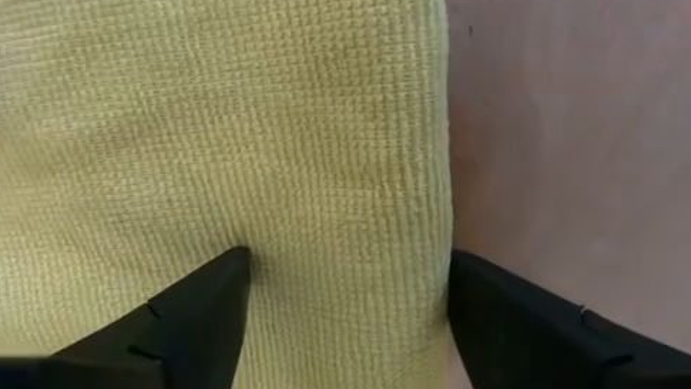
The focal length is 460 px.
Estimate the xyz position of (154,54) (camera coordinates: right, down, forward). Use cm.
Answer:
(-3.9, -2.9, 9.2)

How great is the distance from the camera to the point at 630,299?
0.100 meters

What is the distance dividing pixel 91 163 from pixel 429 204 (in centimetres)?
7.4

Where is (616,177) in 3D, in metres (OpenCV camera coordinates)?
(0.051, -0.003, 0.092)

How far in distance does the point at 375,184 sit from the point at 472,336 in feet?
0.117

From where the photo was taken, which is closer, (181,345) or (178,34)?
(181,345)

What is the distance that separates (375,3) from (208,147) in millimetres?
44

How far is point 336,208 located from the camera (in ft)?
0.317

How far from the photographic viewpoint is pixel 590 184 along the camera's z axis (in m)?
0.093

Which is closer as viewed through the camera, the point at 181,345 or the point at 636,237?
the point at 181,345

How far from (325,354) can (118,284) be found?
54 millimetres

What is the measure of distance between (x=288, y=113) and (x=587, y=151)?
0.058 meters

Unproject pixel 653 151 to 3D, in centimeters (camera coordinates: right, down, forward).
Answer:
(5.7, -0.8, 9.0)

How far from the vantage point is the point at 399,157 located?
9.1 centimetres

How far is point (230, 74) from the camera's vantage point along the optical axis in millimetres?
92

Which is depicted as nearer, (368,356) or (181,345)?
(181,345)

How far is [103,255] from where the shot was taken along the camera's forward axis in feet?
0.351

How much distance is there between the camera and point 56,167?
0.099 meters

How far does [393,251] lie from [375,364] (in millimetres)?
28

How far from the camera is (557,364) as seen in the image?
0.068m

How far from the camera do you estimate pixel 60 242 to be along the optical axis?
0.106 meters
